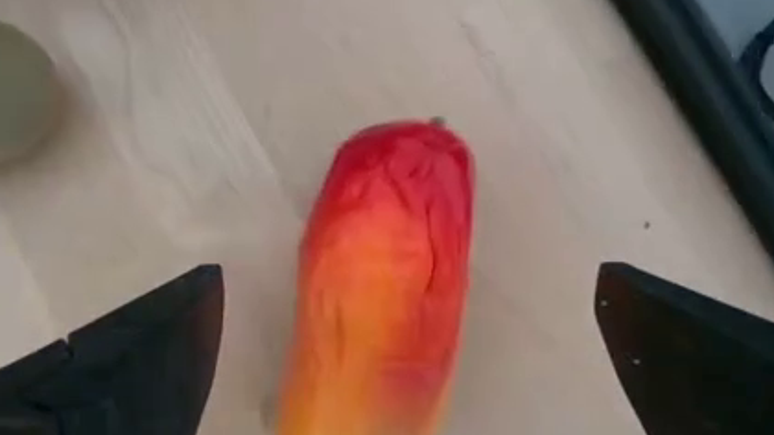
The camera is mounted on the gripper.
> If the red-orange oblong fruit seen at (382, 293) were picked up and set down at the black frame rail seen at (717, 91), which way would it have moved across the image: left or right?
right
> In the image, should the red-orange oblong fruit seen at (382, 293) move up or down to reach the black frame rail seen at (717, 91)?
up
